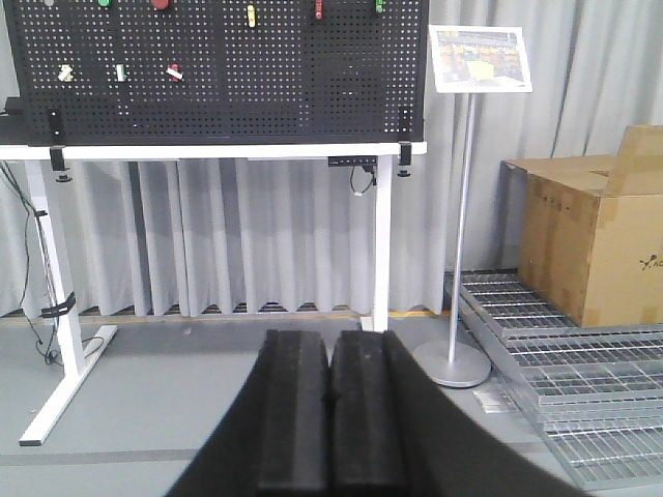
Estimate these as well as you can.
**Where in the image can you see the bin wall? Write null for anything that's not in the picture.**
null

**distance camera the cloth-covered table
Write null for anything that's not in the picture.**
null

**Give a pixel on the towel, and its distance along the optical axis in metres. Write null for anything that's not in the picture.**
null

